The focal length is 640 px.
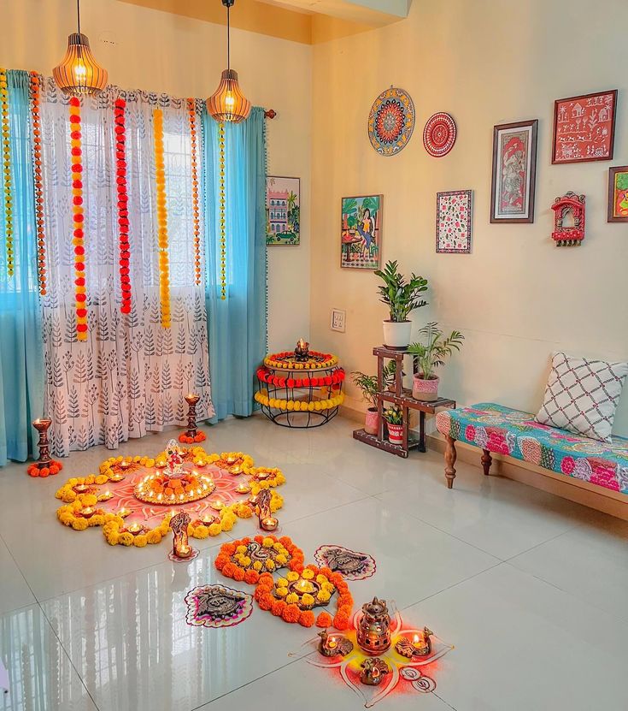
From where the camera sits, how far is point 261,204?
17.3ft

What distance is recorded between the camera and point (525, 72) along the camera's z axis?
3.88m

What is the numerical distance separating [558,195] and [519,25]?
1.08 m

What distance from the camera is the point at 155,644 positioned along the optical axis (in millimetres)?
2488

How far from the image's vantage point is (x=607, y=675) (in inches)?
91.7

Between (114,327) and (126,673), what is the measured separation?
278 centimetres

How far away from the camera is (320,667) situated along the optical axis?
2359 mm

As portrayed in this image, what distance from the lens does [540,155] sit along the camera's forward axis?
151 inches

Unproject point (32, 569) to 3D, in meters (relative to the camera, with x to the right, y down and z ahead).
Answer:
(-1.31, 1.00, 3.00)

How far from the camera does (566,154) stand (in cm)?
369

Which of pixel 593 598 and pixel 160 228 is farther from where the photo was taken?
pixel 160 228

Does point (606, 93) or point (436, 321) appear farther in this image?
point (436, 321)

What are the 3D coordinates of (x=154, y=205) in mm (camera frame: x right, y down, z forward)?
(-1171, -1096, 4727)

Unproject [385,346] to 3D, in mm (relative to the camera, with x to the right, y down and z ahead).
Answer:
(517, -68, 4641)

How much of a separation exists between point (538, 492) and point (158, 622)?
2.43 m

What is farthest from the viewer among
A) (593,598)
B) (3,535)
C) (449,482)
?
(449,482)

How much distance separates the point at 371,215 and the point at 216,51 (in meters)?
1.72

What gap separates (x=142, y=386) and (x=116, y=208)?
4.29 feet

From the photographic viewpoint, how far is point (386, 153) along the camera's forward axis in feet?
16.1

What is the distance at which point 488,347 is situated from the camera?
4.26 m

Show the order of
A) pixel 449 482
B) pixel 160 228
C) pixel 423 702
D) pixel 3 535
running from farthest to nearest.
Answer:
1. pixel 160 228
2. pixel 449 482
3. pixel 3 535
4. pixel 423 702

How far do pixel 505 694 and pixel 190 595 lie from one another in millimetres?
1346

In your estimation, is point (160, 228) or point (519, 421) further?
point (160, 228)
